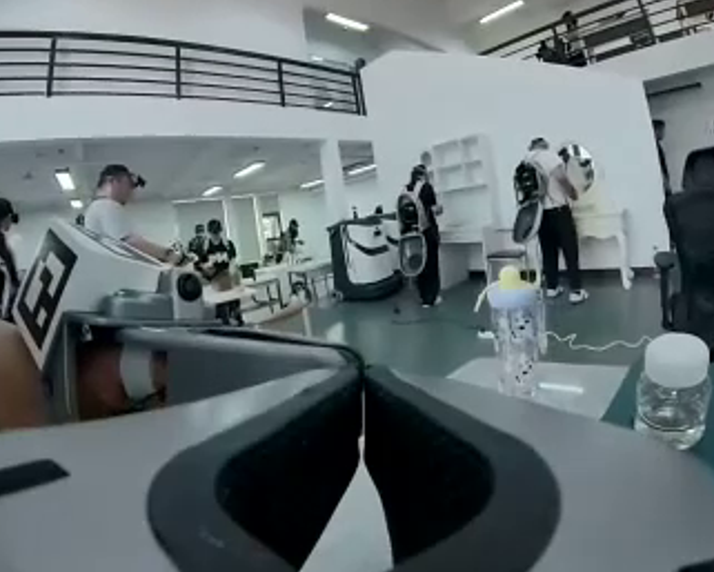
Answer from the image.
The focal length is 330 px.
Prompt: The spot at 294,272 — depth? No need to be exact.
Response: about 465 cm

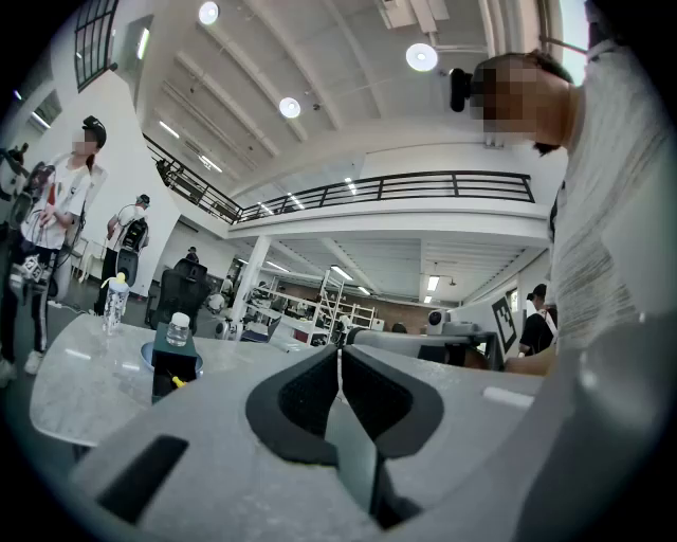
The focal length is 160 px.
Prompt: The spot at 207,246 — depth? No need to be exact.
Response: about 505 cm

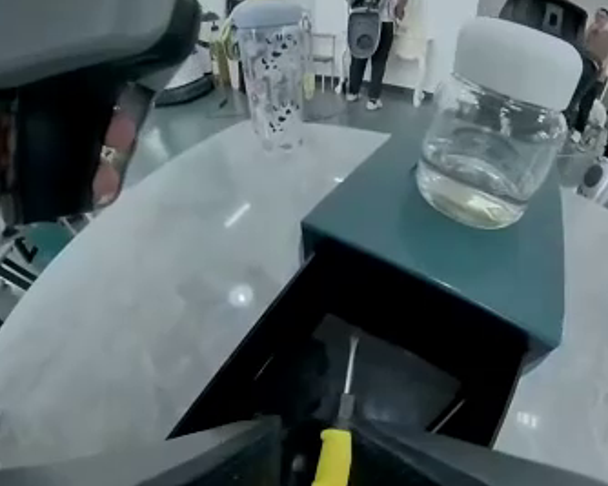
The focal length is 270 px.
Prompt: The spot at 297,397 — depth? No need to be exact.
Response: about 18 cm

